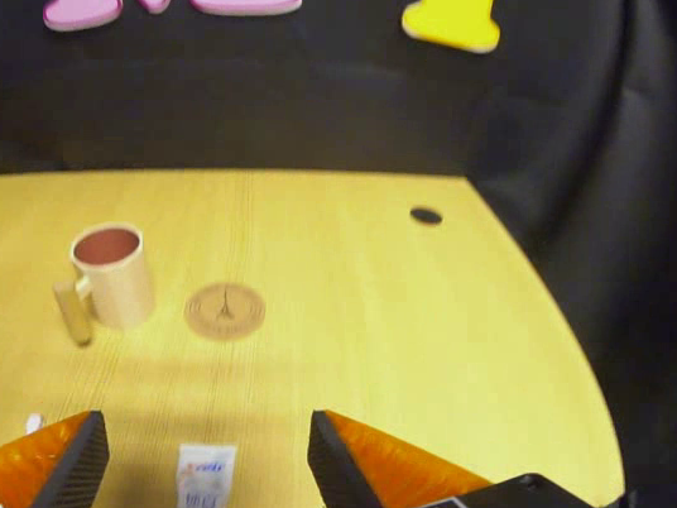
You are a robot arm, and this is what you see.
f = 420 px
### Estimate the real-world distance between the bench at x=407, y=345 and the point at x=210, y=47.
50.2 cm

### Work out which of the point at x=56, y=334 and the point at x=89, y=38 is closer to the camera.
the point at x=56, y=334

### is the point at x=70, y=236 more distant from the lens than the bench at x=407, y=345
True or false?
true

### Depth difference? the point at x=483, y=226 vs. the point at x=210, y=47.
13.9 cm

